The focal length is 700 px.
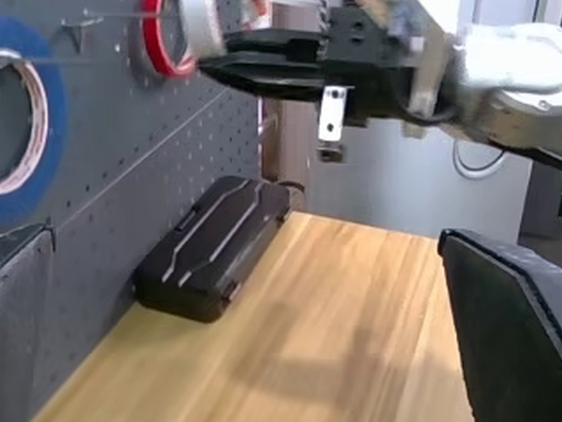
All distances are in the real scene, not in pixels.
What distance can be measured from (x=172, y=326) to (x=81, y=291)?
0.310 ft

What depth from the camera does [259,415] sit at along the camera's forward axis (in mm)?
488

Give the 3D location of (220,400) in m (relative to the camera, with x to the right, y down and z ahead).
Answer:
(-0.045, 0.136, 0.499)

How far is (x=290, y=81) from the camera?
1.288ft

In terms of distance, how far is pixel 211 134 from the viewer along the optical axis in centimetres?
69.2

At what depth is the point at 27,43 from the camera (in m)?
0.387

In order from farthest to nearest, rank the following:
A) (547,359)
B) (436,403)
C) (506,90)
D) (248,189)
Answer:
(248,189), (436,403), (506,90), (547,359)

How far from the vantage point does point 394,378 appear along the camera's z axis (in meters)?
0.528

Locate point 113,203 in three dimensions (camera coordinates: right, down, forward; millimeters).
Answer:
(-131, -6, 528)

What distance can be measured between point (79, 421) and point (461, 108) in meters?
0.323

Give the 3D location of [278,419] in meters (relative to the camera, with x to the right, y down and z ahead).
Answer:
(-0.003, 0.145, 0.486)

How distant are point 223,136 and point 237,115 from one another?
37 millimetres

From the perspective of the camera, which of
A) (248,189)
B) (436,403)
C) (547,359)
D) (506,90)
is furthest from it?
(248,189)

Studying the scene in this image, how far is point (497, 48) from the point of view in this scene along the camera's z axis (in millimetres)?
386

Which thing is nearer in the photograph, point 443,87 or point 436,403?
point 443,87

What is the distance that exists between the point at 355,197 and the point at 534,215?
0.895 m

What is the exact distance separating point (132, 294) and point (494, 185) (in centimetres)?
69.1

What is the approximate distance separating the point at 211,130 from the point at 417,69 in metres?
0.342

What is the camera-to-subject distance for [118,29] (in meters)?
0.495

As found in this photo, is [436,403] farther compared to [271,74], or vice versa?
[436,403]

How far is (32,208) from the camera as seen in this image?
1.386 ft

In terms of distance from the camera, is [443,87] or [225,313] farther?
[225,313]

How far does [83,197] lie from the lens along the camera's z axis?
1.597 ft
